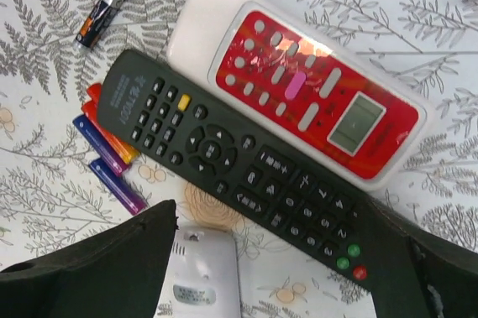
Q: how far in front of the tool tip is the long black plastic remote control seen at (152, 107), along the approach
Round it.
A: 2in
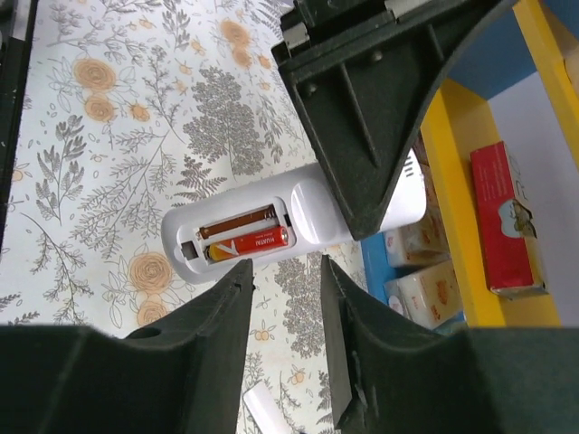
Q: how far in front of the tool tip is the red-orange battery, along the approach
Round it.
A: 1in
